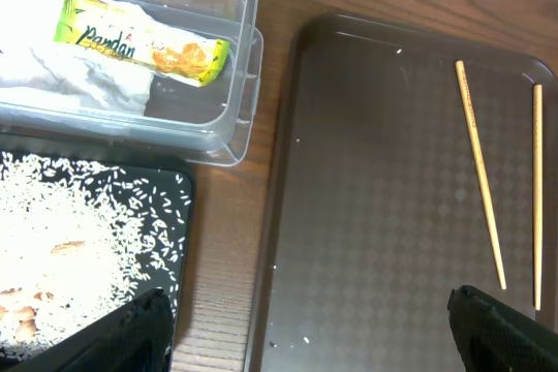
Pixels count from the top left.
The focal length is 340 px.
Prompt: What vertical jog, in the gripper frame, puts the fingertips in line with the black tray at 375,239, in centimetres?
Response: 11.6 centimetres down

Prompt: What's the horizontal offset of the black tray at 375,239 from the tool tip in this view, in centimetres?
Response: 6.5 centimetres right

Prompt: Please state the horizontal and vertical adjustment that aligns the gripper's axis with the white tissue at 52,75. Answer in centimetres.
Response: 20.7 centimetres left, 3.4 centimetres up

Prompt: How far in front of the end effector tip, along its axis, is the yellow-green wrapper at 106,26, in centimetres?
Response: 24.7 centimetres

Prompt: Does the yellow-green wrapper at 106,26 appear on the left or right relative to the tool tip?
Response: left

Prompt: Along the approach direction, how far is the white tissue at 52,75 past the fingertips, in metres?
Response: 0.210 metres

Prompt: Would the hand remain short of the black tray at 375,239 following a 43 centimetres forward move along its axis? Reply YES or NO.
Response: NO

